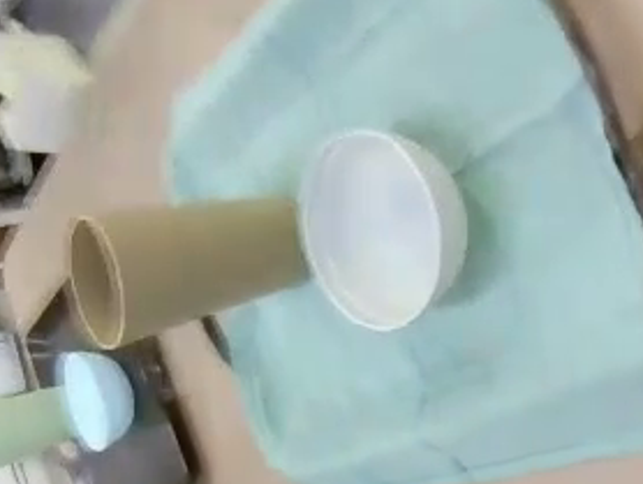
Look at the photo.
<question>Range to the white bowl at <385, 225>?
(A) 0.508 meters
(B) 0.888 meters</question>
<answer>A</answer>
<question>How far is the spot at <449, 397> from where the picture was taken?
(A) 0.121 meters
(B) 0.507 meters
(C) 1.038 meters
(D) 0.247 meters</question>
<answer>B</answer>
<question>Check which of the spot at <230, 269> and the spot at <577, 130> is farther from the camera.
(A) the spot at <577, 130>
(B) the spot at <230, 269></question>
<answer>B</answer>
<question>how far away is the spot at <634, 119> from the camera in this shot
(A) 0.042 meters
(B) 0.192 meters
(C) 0.411 meters
(D) 0.089 meters</question>
<answer>C</answer>
<question>distance from camera to the spot at <584, 355>?
(A) 1.749 meters
(B) 0.423 meters
(C) 0.208 meters
(D) 0.860 meters</question>
<answer>B</answer>
<question>Tell me the distance from the viewpoint to the spot at <516, 336>.
(A) 0.458 meters
(B) 0.719 meters</question>
<answer>A</answer>
<question>Depth to the spot at <482, 28>, please.
(A) 0.824 meters
(B) 1.524 meters
(C) 0.446 meters
(D) 2.818 meters</question>
<answer>C</answer>
<question>Measure the straight-line distance from the white bowl at <385, 225> to the spot at <516, 336>.
(A) 0.296 meters
(B) 0.149 meters
(C) 0.210 meters
(D) 0.106 meters</question>
<answer>D</answer>
